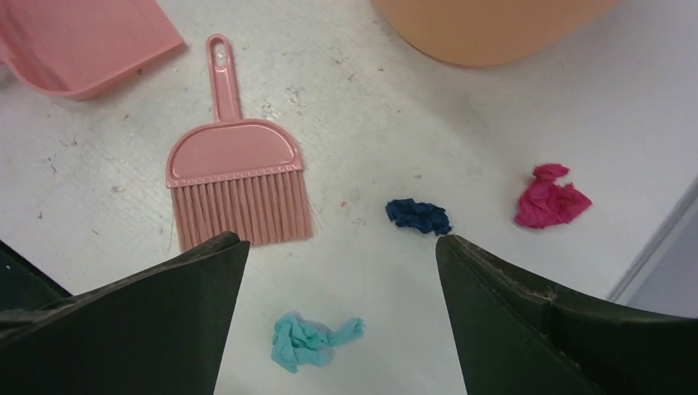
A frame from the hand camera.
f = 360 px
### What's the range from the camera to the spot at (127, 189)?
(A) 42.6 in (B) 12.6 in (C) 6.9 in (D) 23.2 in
B

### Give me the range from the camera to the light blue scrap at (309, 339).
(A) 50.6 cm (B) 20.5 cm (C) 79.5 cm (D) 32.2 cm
D

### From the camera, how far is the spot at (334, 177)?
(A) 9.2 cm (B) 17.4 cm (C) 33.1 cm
C

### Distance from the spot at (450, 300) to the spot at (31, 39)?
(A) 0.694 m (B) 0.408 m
B

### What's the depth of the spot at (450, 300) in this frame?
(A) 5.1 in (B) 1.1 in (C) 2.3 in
A

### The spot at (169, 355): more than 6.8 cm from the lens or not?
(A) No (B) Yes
B

